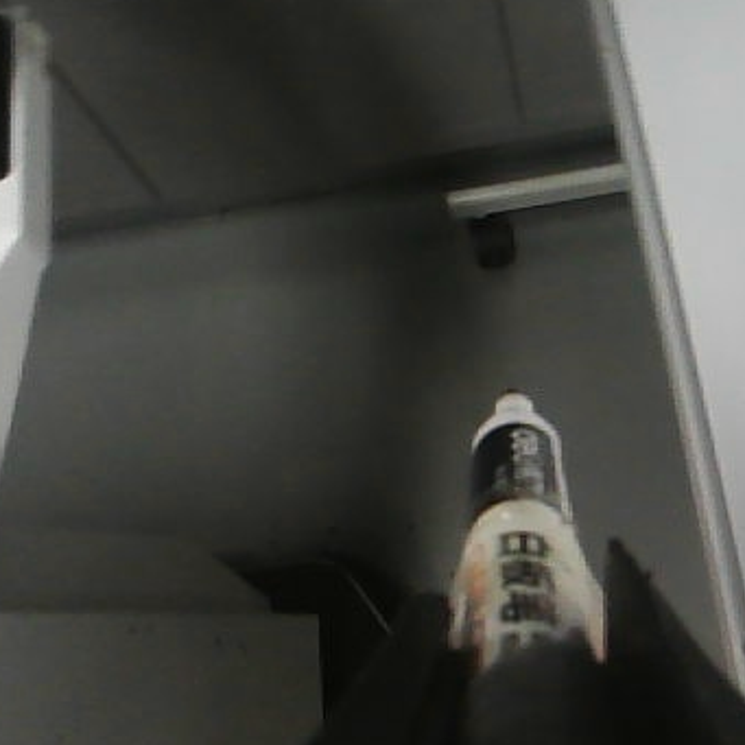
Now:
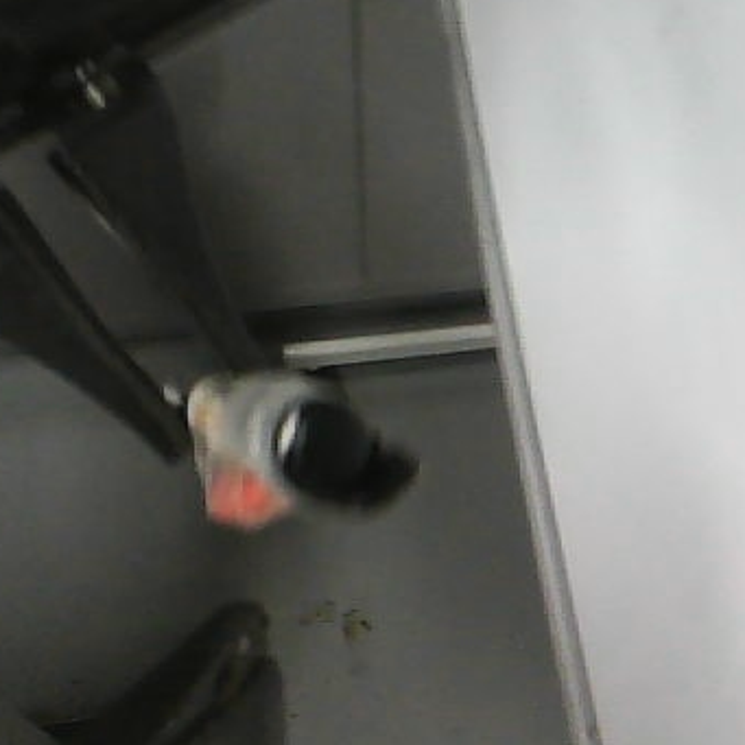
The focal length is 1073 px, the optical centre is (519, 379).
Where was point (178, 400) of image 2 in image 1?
moved
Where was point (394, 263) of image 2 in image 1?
[550, 93]
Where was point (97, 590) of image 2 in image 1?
[280, 446]
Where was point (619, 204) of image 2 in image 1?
out of view
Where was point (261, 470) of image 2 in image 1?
moved
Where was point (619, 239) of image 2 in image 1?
out of view
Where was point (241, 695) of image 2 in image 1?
on the gripper
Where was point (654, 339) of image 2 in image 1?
out of view
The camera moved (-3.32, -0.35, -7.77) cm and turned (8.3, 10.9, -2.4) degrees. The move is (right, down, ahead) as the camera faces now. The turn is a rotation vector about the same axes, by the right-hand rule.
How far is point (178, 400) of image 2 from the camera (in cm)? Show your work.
In image 1: it moved, so can't triangulate
Depth by eye ≈ 24.2 cm
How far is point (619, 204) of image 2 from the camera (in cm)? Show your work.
In image 1: out of view, so can't triangulate
Depth by eye ≈ 53.5 cm
